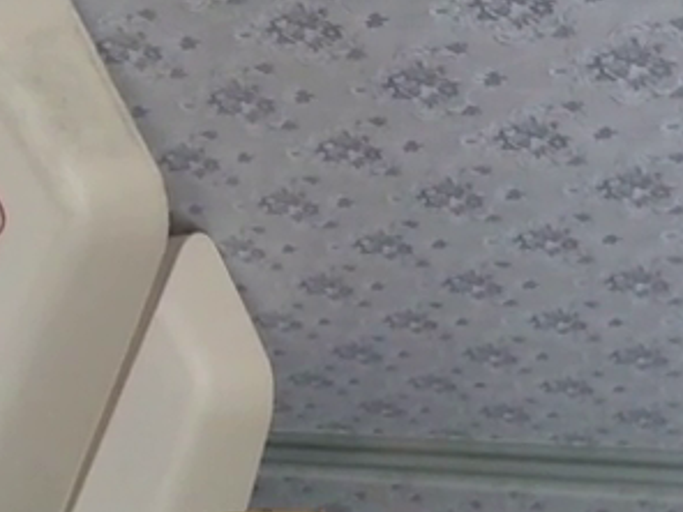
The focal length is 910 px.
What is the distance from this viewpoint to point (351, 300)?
83.3 centimetres

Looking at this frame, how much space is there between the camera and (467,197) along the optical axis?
2.274 ft

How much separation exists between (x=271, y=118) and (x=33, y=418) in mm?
269

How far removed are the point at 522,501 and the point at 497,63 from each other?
581 mm

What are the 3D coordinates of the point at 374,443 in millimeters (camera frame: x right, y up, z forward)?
(36, -214, 1055)

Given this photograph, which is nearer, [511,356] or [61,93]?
[61,93]

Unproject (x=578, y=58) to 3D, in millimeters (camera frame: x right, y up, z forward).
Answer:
(145, 122, 569)

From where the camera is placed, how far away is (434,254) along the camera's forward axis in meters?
0.757

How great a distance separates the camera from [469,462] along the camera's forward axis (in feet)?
3.360

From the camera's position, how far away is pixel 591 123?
612mm

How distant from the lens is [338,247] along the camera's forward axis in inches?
30.24

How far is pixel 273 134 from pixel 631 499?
1.903ft

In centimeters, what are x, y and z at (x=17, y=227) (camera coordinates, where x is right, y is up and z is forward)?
(-23.5, 2.1, 63.8)

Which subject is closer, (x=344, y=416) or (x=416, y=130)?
(x=416, y=130)

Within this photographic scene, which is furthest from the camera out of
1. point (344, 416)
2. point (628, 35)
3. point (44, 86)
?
point (344, 416)

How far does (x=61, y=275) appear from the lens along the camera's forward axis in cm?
68.3

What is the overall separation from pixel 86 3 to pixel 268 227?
25.2 centimetres

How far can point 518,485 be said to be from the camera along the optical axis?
101.4 centimetres

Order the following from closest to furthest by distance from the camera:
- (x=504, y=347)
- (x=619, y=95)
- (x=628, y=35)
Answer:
(x=628, y=35) → (x=619, y=95) → (x=504, y=347)

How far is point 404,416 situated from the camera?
1005mm

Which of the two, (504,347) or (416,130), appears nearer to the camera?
(416,130)

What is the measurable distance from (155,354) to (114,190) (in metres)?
0.196

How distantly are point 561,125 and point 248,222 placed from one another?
272 millimetres
